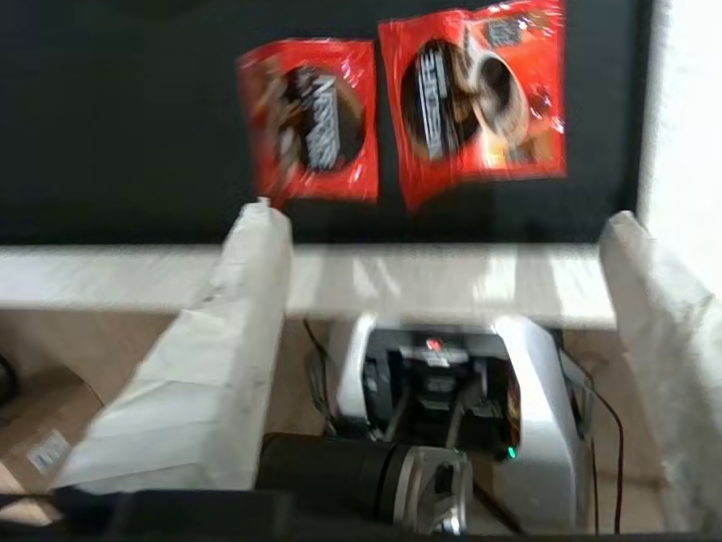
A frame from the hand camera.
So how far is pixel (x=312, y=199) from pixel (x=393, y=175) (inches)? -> It's about 1.5in.
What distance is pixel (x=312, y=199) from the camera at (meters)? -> It's 0.224m away.
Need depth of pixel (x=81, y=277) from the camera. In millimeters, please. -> 290mm from the camera.
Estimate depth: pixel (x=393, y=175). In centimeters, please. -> Somewhere near 20.7cm.
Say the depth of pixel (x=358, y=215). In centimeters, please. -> The camera is 22.1cm from pixel (x=358, y=215).
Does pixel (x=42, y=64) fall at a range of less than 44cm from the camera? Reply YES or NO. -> YES
